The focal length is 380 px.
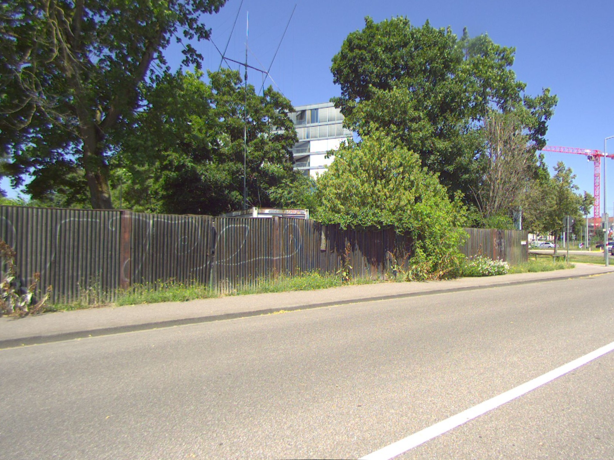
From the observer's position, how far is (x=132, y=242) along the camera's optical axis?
8.98 metres

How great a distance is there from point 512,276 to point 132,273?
13.1 meters

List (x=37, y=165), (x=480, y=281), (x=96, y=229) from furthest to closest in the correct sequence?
1. (x=37, y=165)
2. (x=480, y=281)
3. (x=96, y=229)

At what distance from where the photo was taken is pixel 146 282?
9.10 meters

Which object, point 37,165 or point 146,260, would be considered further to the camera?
point 37,165

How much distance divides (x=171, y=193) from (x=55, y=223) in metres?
22.9

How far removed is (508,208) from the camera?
20.2m

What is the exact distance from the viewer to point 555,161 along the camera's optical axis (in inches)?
1393

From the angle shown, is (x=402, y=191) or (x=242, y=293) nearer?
(x=242, y=293)

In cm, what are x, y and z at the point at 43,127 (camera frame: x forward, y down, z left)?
(1496, -378, 1007)

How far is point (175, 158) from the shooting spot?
27.2 meters

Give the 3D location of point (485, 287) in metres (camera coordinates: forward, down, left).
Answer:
(11.96, 1.79, -5.78)

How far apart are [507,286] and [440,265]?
274cm

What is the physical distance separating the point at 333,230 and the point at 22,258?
797 centimetres

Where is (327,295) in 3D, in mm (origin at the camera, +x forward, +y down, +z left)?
(9537, 1596, -542)

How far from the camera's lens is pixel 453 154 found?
70.4ft

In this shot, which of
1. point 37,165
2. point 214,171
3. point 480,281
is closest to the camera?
point 480,281

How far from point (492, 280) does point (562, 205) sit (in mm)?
29839

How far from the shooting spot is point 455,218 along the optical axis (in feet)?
56.0

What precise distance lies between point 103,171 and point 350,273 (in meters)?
11.9

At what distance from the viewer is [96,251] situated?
862 centimetres

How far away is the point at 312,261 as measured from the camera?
38.9 feet

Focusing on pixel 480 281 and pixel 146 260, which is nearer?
pixel 146 260
